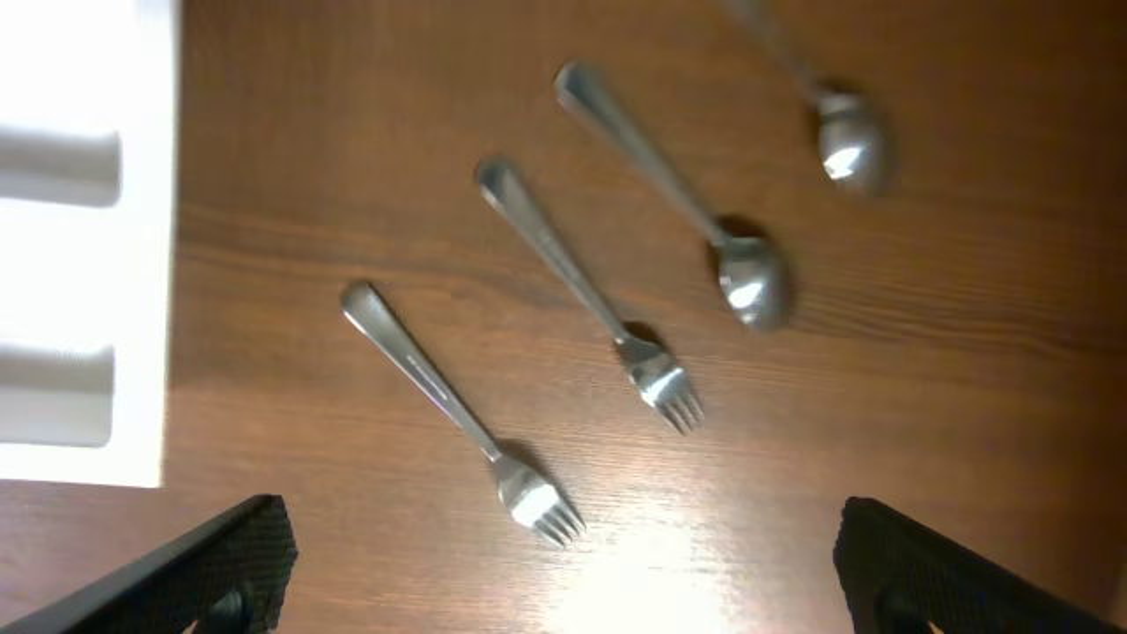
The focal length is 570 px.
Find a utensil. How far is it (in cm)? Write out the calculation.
Position in the image: (752, 270)
Endpoints: (573, 61), (784, 316)
Size in pixels = sqrt((784 - 573)^2 + (316 - 61)^2) = 331 px
Physical size ≈ 18.3 cm
Distance = focal length * physical size / size in pixels = 570 * 18.3 / 331 = 31.5 cm
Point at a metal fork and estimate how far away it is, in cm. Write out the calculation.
Position in the image: (537, 508)
Endpoints: (343, 292), (569, 541)
Size in pixels = sqrt((569 - 343)^2 + (541 - 292)^2) = 336 px
Physical size ≈ 18.9 cm
Distance = focal length * physical size / size in pixels = 570 * 18.9 / 336 = 32.1 cm
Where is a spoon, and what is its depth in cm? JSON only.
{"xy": [854, 141], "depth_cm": 31.8}
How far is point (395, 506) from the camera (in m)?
0.32
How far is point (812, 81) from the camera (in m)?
0.31
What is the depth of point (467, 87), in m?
0.29
